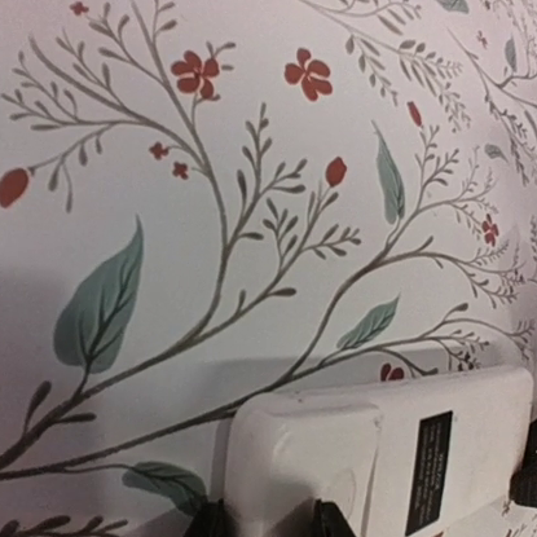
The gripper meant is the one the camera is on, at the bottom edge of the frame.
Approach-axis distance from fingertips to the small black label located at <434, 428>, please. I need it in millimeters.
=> 27
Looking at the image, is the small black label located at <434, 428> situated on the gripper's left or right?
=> right
